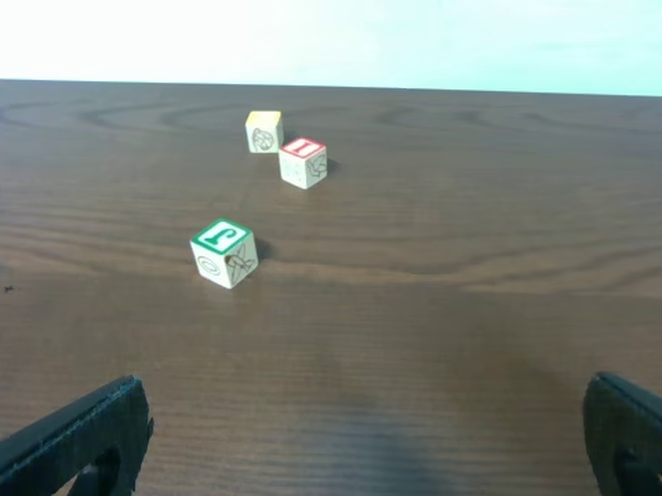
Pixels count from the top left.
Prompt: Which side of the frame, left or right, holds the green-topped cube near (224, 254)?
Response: left

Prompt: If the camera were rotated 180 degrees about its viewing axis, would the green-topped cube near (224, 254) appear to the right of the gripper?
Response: yes

